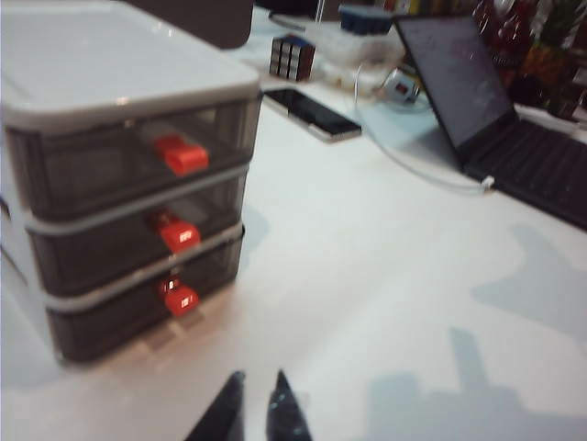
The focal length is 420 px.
Is the drawer at (x=76, y=175) to your left, gripper-wise? Return a boolean.
True
Would a 14 cm advance of the TCP along its approach vector fall short of the drawer at (x=76, y=175)? Return a boolean.
False
